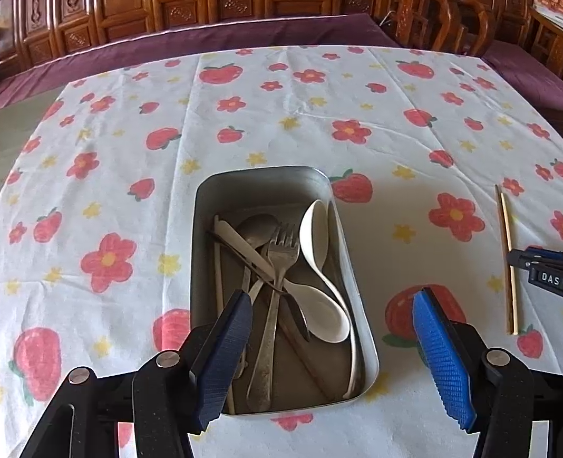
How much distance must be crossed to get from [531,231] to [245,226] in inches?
13.32

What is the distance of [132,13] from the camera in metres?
0.982

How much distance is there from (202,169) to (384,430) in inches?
13.14

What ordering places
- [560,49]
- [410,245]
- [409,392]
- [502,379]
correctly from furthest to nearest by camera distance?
[560,49], [410,245], [409,392], [502,379]

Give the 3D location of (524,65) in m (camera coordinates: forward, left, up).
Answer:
(0.859, -0.901, 0.628)

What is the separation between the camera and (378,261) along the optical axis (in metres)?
0.300

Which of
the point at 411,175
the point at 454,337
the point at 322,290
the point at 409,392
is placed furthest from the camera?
the point at 411,175

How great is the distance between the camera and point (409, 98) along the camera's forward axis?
1.568 feet

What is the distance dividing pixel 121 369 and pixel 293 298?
16.8 centimetres

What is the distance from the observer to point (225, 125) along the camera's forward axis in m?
0.434

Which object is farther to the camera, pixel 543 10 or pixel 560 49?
pixel 543 10

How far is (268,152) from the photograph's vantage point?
1.303 feet

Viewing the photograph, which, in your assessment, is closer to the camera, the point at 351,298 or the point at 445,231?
the point at 351,298

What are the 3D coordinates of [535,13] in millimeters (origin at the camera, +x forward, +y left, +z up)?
(930, -1171, 1043)

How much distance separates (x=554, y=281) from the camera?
0.184 m

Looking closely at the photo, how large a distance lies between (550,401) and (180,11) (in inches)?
54.65

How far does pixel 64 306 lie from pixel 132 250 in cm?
9.9

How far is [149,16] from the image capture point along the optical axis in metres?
1.000

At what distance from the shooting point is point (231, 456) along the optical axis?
201 millimetres

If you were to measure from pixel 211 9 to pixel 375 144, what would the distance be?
1031mm

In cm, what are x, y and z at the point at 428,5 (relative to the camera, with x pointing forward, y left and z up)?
(71.9, -41.1, 66.5)

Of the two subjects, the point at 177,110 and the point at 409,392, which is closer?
the point at 409,392

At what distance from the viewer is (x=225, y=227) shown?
301mm
